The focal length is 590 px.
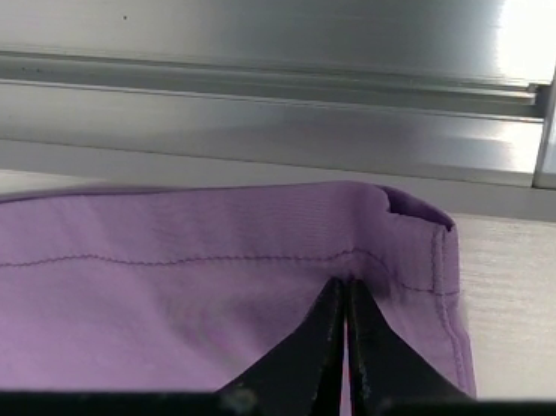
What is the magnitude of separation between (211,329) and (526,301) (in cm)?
8.3

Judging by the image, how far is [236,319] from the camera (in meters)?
0.158

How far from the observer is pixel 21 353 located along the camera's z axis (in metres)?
0.179

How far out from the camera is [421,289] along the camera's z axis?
0.138m

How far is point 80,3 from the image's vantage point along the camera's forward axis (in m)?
0.149

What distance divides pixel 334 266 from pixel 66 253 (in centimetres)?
7.0

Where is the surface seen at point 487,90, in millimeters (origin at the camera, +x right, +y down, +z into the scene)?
(50, -28, 136)

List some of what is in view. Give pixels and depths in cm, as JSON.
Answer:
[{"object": "trouser leg", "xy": [98, 299], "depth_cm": 16.5}]

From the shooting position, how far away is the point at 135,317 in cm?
16.4

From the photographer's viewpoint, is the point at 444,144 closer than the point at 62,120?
Yes

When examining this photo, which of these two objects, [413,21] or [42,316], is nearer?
[413,21]

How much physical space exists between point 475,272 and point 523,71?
4.9 centimetres

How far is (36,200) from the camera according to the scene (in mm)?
157

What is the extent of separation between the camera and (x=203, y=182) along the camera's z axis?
15.0 cm

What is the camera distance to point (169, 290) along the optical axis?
15.9 cm

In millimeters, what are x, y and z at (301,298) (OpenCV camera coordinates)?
(6, 23, 152)

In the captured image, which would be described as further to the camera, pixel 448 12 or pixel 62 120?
pixel 62 120

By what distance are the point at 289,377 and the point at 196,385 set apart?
0.298 feet
